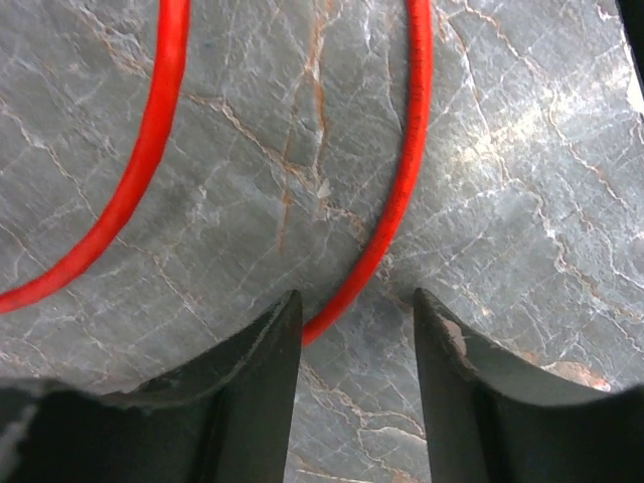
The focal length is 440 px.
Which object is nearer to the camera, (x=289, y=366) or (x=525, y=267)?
(x=289, y=366)

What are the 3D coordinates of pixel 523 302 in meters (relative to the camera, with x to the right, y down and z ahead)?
(0.071, 0.021, 0.146)

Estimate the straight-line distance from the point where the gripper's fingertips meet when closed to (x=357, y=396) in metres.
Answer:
0.047

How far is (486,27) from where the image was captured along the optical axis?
0.113 metres

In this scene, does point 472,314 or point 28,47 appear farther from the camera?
point 472,314

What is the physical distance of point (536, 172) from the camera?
127 mm

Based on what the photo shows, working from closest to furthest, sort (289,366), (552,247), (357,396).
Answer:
1. (289,366)
2. (552,247)
3. (357,396)

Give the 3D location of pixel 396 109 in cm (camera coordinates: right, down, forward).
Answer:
(2.2, -3.8, 12.4)

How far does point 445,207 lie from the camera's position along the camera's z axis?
0.135 m

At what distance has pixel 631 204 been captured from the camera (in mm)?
128

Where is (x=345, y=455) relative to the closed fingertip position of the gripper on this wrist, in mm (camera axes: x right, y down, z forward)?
(-2, 72, 35)

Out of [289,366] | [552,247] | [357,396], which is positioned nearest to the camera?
[289,366]

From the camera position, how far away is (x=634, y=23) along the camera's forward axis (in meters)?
0.109

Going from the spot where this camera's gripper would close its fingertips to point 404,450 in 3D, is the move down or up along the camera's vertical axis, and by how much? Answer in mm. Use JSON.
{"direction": "down", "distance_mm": 69}

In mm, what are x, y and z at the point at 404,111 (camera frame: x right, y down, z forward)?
(24, -38, 124)

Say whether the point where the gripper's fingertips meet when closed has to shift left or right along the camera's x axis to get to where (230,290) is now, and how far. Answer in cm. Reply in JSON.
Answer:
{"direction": "left", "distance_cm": 4.3}

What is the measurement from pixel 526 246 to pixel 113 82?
13.5 cm

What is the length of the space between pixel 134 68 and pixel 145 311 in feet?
0.268

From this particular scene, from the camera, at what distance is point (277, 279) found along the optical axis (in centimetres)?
15.1

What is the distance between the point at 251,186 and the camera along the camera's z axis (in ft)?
0.452

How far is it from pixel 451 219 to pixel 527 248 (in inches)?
1.10

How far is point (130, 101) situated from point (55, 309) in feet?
0.273

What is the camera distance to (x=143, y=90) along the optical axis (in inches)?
5.08

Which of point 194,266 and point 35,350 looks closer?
point 194,266

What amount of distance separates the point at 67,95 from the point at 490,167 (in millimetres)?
126

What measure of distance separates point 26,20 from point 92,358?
0.376 feet

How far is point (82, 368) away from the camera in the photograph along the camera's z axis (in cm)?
17.5
